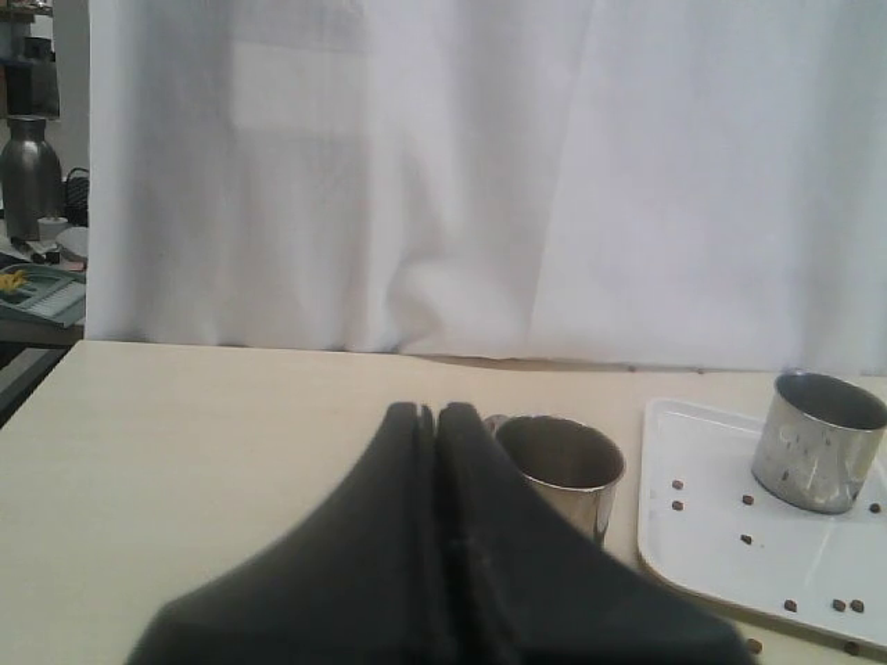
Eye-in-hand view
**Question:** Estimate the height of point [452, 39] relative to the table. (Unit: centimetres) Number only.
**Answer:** 30.8

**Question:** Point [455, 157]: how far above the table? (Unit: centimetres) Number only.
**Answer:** 20.8

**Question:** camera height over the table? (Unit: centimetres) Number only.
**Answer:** 31.4

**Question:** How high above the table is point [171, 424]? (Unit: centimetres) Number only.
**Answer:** 0.0

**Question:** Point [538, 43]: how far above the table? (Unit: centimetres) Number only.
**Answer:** 31.3

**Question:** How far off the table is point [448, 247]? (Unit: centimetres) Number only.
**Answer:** 12.2

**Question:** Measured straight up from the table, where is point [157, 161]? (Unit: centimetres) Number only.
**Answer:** 18.0

